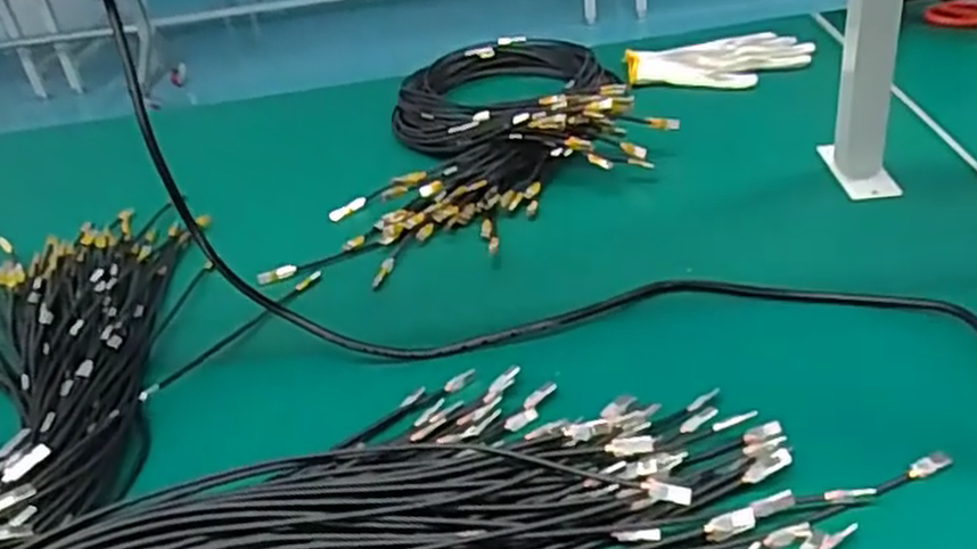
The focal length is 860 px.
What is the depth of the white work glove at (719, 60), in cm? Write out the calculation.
Endpoints: (627, 77), (814, 52)
Physical size ≈ 21.0 cm
Apparent size = √((814 - 627)² + (77 - 52)²) = 189 px
Depth = focal length × physical size / apparent size = 860 × 21.0 / 189 = 95.6 cm
